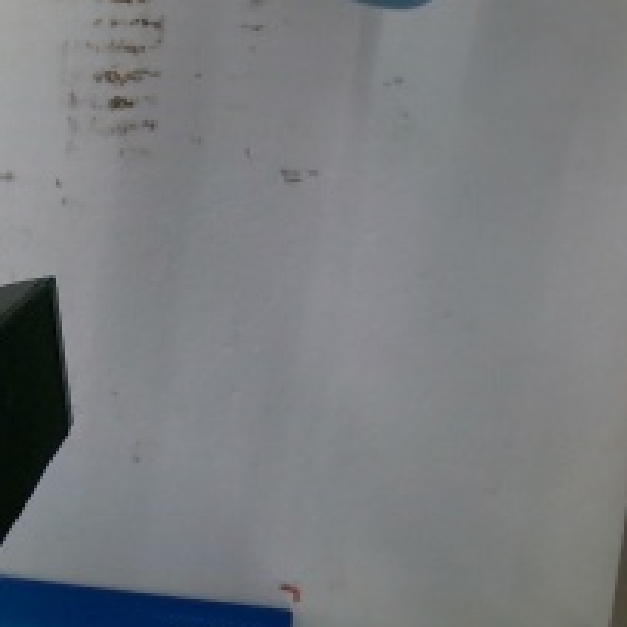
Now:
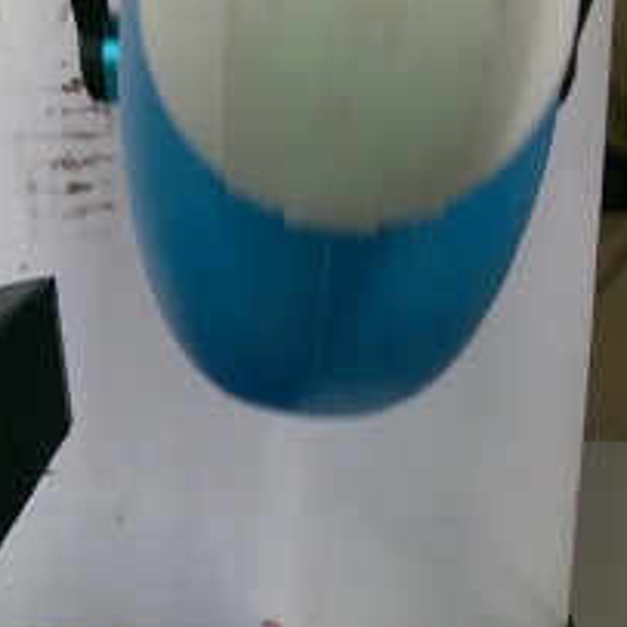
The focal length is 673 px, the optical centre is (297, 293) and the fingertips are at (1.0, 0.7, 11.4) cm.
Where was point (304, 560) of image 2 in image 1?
[328, 521]
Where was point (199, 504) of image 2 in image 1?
[221, 451]
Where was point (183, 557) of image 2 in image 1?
[201, 507]
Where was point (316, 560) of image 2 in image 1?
[342, 522]
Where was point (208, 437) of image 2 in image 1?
[236, 378]
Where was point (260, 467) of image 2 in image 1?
[288, 417]
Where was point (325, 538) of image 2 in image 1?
[353, 500]
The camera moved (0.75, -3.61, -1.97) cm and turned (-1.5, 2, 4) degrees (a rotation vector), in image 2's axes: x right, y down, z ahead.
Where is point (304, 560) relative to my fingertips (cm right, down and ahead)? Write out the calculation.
In image 1: (328, 521)
Lens distortion: small
With the camera's turn undone = (328, 521) rotated by (1.5, -2, -4) degrees = (319, 499)
Disparity in y = 499 - 560 = -61 px
Pixels from centre = 499 - 293 = 206 px
Depth = (focal length * move down - pixels from centre * move ahead) / disparity = (673 * (-3.61) - 206 * (-1.97)) / (-61) = (-2429.53 - (-405.82)) / (-61) = -2023.71 / (-61) = 33.2 cm
Right of the camera = (x - centre x) * depth / focal length = (304 - 297) * 33.2 / 673 = 0.3 cm
Down from the camera = (y - centre y) * depth / focal length = (560 - 293) * 33.2 / 673 = 13.2 cm
From the fingertips = (right, down, depth) - fingertips = (0.3, 13.2, 33.2) - (1.0, 0.7, 11.4) = (-0.7, 12.5, 21.8) cm
Would closing now pinch that exact spot? no
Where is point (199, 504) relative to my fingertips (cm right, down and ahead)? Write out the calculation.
In image 1: (221, 451)
Lens distortion: small
With the camera's turn undone = (221, 451) rotated by (1.5, -2, -4) degrees = (208, 439)
Disparity in y = 439 - 504 = -65 px
Pixels from centre = 439 - 293 = 146 px
Depth = (focal length * move down - pixels from centre * move ahead) / disparity = (673 * (-3.61) - 146 * (-1.97)) / (-65) = (-2429.53 - (-287.62)) / (-65) = -2141.91 / (-65) = 33.0 cm
Right of the camera = (x - centre x) * depth / focal length = (199 - 297) * 33.0 / 673 = -4.8 cm
Down from the camera = (y - centre y) * depth / focal length = (504 - 293) * 33.0 / 673 = 10.3 cm
From the fingertips = (right, down, depth) - fingertips = (-4.8, 10.3, 33.0) - (1.0, 0.7, 11.4) = (-5.8, 9.6, 21.6) cm
Would closing now pinch that exact spot? no
